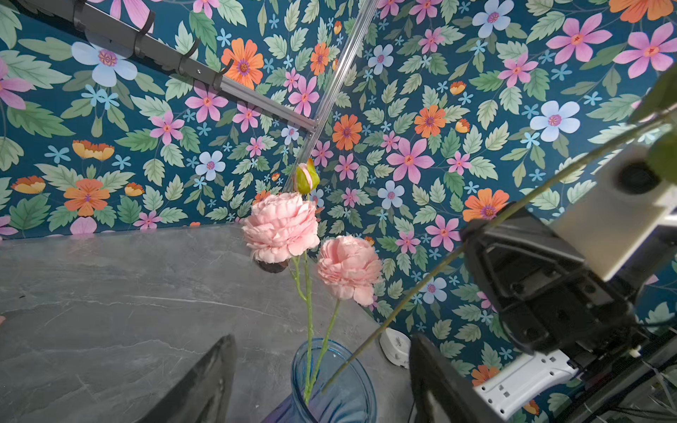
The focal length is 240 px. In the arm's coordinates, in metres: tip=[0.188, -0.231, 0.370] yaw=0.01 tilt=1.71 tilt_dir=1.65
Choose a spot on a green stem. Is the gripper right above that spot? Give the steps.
Green stem: pixel (325, 345)
Going straight down, the gripper lands: below the image
Gap right in the image ≈ 0.066 m
Gap up in the image ≈ 0.143 m
Image right, in the arm's axes = (cos(yaw), sin(yaw)) = (cos(0.01), sin(0.01)) = (1.000, 0.010)
Image up, in the arm's axes = (-sin(yaw), cos(yaw)) = (-0.010, 1.000)
Move = gap right × image right + gap up × image up = 0.066 × (1.000, 0.010) + 0.143 × (-0.010, 1.000) = (0.065, 0.144) m
New position = tip + move = (0.188, -0.231) + (0.065, 0.144) = (0.253, -0.087) m
Distance to move = √(0.065² + 0.144²) = 0.158 m
Lined up (within 0.02 m)? 0.158 ≥ 0.02, so no
